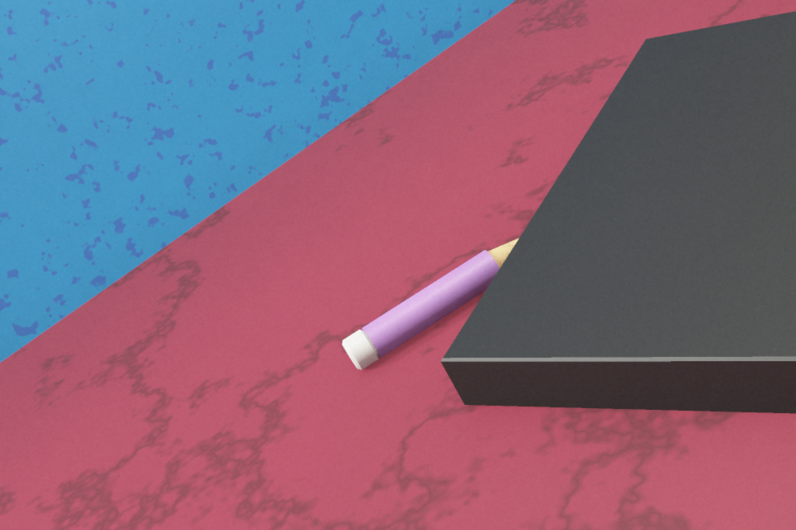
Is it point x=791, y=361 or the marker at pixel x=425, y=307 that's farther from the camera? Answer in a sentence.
In this photo, of point x=791, y=361 and the marker at pixel x=425, y=307, the more distant one is the marker at pixel x=425, y=307.
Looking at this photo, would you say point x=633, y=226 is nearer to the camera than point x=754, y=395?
no
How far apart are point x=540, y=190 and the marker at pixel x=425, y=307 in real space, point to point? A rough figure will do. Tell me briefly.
Straight-line distance, point x=540, y=190 to the marker at pixel x=425, y=307: 8cm.
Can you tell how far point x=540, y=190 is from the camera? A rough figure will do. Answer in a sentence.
As far as I can tell, point x=540, y=190 is 47cm from the camera.
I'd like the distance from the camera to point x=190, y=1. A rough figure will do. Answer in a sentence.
In this image, the depth of point x=190, y=1 is roughly 71cm.
